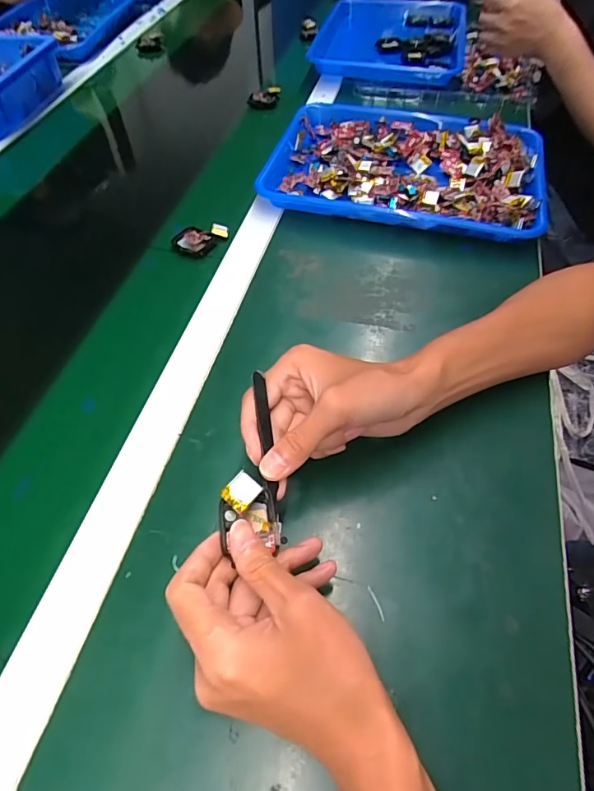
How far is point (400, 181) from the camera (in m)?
0.588
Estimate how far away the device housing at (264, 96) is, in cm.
76.7
